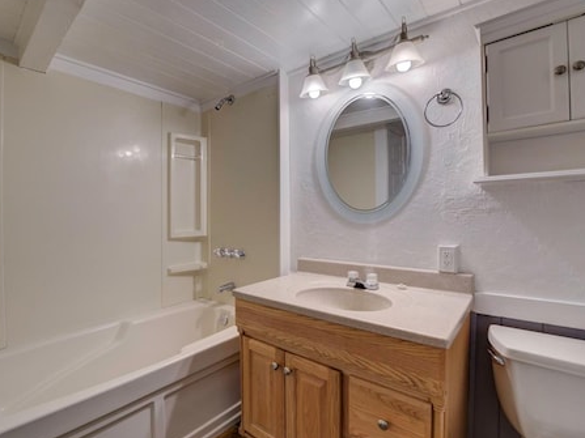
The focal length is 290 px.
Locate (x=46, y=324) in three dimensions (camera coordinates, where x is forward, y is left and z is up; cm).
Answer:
(173, 149, -63)

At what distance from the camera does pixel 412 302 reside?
1.25 meters

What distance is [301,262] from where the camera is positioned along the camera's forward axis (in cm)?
186

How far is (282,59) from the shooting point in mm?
1779

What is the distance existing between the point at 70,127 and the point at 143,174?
0.53 m

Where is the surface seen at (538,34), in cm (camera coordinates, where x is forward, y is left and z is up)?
(109, -93, 70)

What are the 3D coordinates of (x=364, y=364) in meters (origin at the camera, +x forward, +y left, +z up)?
(1.07, -0.26, -0.52)

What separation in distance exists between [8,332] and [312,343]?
1.72 meters

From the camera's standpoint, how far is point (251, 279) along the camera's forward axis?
2.18 m

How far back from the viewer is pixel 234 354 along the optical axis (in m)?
1.70

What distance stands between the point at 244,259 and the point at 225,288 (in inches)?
10.0

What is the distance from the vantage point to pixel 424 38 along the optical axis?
4.59 feet

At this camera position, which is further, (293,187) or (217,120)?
(217,120)

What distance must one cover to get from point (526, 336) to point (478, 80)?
1.08 meters

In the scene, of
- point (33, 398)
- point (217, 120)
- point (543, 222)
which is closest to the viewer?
point (543, 222)

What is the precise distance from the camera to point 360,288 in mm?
1458

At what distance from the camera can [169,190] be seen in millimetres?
2295

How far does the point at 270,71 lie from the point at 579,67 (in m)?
1.57

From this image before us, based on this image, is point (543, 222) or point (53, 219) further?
point (53, 219)

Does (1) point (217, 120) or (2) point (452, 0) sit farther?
(1) point (217, 120)

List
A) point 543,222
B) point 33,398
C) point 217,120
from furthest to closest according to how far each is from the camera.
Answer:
1. point 217,120
2. point 33,398
3. point 543,222

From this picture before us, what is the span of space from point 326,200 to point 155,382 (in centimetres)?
129

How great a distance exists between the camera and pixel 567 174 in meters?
1.02
